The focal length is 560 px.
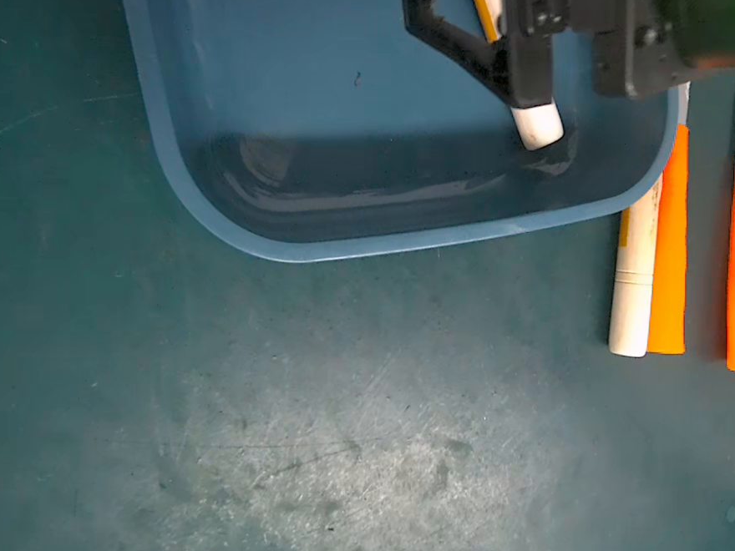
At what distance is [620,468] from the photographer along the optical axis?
366 millimetres

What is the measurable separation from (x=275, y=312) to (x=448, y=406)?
0.373ft

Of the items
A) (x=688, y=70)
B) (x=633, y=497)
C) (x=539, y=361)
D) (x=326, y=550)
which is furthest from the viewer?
(x=633, y=497)

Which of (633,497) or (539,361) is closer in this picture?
(539,361)

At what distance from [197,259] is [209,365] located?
50mm

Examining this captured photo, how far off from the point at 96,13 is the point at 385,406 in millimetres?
226

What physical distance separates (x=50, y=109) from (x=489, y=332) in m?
0.242

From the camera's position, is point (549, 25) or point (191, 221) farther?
point (191, 221)

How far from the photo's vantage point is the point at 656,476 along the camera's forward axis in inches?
14.72

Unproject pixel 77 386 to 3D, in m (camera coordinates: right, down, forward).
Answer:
(-0.131, 0.049, 0.289)

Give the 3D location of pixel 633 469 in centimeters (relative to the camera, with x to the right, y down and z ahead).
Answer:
(18.8, 12.9, 36.9)

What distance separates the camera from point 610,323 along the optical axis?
0.350 metres

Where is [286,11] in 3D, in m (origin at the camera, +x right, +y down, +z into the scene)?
(-0.038, -0.123, 0.293)

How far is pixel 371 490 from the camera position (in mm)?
325

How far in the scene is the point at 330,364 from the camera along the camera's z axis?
0.315 m

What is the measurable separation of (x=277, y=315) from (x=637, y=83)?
206 mm

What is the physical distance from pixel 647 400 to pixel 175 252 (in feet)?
1.024

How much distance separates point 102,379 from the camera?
29.0cm

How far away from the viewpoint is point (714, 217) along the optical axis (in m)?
0.371

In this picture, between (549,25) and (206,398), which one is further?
(206,398)

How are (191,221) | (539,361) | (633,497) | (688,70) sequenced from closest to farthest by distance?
(688,70), (191,221), (539,361), (633,497)

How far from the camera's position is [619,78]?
0.164 metres

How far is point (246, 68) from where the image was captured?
0.292m
